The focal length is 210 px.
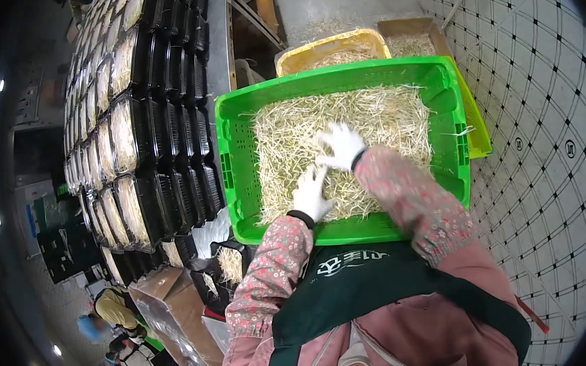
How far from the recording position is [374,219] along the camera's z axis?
54.1 cm

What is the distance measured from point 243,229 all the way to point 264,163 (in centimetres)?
20.8

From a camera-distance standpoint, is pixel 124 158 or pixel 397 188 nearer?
pixel 397 188

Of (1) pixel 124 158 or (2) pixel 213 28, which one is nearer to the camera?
(1) pixel 124 158

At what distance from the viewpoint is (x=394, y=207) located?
1.152 ft

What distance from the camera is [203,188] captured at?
0.59 meters

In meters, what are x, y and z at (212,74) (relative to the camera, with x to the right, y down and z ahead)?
(-0.267, -0.353, 0.595)

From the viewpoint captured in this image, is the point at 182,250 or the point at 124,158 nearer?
the point at 124,158

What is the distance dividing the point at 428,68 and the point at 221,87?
58.2cm

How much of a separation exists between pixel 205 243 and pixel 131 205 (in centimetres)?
39.0

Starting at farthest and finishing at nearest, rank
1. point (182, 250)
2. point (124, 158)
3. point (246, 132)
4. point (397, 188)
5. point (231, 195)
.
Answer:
point (182, 250) → point (246, 132) → point (231, 195) → point (124, 158) → point (397, 188)

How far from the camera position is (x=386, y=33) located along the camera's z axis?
0.97 metres

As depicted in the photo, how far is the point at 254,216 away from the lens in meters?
0.63

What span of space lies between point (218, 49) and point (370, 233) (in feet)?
2.36

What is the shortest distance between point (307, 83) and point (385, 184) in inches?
11.95

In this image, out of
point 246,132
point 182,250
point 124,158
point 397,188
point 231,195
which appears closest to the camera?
point 397,188

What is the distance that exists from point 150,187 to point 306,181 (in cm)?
38.7

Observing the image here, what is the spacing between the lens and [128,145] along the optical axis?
362mm

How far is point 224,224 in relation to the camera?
2.227 feet

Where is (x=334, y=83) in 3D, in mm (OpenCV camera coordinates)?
(104, -253, 494)

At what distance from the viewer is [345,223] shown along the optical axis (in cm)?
55.4

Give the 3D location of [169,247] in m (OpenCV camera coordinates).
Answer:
(-0.485, 0.255, 0.708)

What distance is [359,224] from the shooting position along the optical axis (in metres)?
0.53
